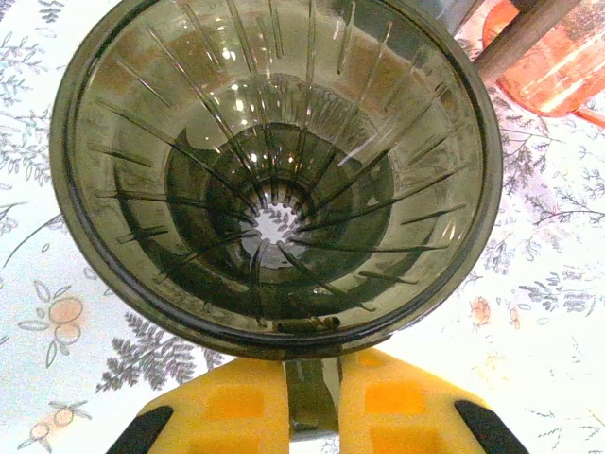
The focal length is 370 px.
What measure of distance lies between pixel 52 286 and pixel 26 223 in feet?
0.101

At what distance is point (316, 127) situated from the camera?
0.144m

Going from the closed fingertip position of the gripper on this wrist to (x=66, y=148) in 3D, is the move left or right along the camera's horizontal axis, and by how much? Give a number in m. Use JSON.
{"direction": "left", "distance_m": 0.052}

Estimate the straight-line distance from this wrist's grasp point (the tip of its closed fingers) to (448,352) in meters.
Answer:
0.151

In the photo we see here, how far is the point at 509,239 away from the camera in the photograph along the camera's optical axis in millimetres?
250

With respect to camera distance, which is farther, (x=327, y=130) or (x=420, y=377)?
(x=327, y=130)

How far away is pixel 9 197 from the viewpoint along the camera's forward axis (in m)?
0.165

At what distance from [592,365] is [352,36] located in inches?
10.60

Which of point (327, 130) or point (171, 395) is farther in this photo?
point (327, 130)

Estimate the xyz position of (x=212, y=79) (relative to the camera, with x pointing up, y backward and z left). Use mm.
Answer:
(48, -120, 31)

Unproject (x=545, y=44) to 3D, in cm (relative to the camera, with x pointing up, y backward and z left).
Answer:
(15.8, -31.5, -20.8)

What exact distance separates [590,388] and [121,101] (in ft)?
1.015

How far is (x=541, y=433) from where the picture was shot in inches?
8.67

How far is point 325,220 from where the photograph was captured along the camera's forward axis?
160mm

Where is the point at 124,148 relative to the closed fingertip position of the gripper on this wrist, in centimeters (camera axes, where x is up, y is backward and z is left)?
(5.6, -0.4, 5.0)

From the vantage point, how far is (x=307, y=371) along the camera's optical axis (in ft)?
0.270

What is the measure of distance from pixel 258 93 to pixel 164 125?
0.037 meters

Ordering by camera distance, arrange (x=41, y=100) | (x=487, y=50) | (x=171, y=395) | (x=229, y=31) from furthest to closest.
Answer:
(x=487, y=50) > (x=41, y=100) > (x=229, y=31) > (x=171, y=395)

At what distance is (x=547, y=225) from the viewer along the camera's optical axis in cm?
26.4

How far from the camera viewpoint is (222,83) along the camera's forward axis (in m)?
0.124

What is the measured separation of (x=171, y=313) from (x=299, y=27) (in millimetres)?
92

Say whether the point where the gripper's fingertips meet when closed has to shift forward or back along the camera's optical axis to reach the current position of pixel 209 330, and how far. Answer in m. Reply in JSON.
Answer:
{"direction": "back", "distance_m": 0.021}

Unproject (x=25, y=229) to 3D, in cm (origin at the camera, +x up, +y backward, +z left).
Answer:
(-0.1, -16.4, 12.6)

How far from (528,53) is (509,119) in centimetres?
7.5

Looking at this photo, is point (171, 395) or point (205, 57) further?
point (205, 57)

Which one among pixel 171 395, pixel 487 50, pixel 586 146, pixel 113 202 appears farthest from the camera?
pixel 586 146

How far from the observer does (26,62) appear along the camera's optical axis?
18.1 cm
